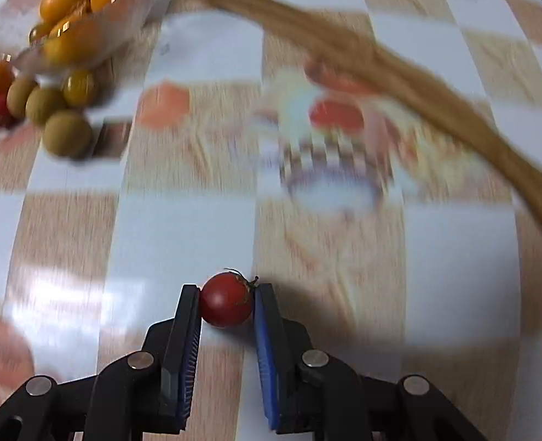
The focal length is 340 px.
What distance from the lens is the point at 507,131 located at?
15.3 cm

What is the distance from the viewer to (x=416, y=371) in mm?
124

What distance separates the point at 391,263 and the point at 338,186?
4.1 centimetres

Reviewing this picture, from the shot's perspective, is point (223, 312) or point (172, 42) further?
point (172, 42)

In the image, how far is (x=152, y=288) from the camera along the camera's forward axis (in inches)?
5.42

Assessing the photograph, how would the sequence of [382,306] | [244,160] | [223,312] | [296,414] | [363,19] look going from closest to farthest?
[296,414], [223,312], [382,306], [244,160], [363,19]

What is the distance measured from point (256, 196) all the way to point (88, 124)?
9.5 cm

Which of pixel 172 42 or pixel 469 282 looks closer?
pixel 469 282

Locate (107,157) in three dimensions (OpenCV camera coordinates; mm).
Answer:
(-84, -33, 157)

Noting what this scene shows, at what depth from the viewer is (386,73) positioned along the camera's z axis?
0.152m

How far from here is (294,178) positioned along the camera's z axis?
0.149 metres

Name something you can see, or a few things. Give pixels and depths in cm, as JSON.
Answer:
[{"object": "long wooden strip", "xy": [397, 78], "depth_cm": 15.1}]

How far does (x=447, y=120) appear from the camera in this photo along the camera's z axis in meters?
0.144

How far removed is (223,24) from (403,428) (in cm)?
21.1

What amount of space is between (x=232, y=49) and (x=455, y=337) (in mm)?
185

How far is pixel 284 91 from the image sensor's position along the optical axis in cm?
16.2

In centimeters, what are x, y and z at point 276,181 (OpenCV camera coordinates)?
(0.3, -1.7, 14.9)

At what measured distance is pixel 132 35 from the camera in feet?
0.554
